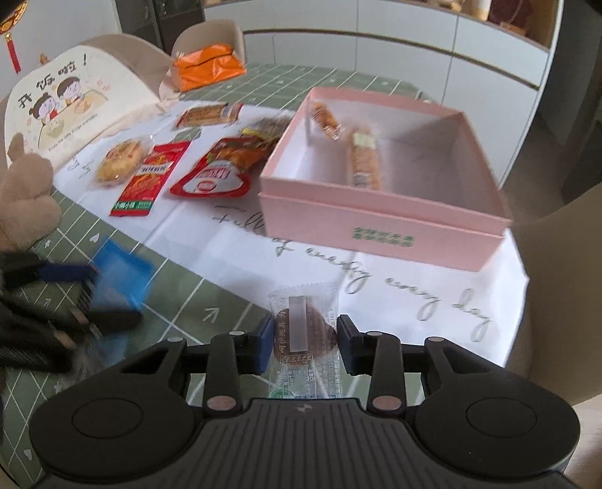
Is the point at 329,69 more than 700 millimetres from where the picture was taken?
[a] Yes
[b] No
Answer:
[b] No
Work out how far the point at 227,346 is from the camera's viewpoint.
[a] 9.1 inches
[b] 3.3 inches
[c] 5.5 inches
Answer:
[b] 3.3 inches
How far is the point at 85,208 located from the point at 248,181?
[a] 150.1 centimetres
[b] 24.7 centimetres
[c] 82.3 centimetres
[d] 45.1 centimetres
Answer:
[b] 24.7 centimetres
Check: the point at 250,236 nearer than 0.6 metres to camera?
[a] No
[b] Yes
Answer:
[b] Yes
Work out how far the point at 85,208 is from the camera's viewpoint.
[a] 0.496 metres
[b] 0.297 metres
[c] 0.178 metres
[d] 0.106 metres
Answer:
[b] 0.297 metres
